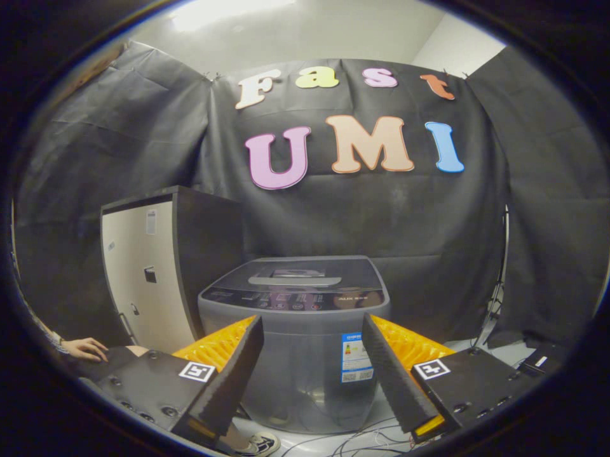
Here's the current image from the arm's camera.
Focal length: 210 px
> Now find how far the tall cabinet at (159, 272) is from the grey top-loading washing machine at (298, 329). Use centimeters. Say it as you would aloud.
Thirty-one centimetres
> Estimate the distance from the camera to the tall cabinet at (159, 272). Use centimeters. Say it as you would aloud.
Thirty-five centimetres
> Looking at this photo, what's the depth of the grey top-loading washing machine at (298, 329)? Use centimeters. Say it as you would aloud.
Twenty-nine centimetres
> how far between the spot at pixel (363, 128) and the spot at pixel (375, 145)
Use centimeters. Say it as you would aloud.
Ten centimetres
> how far the spot at pixel (404, 138) from the spot at pixel (484, 238)
Use centimeters. Say it as you would aloud.
Sixty-one centimetres
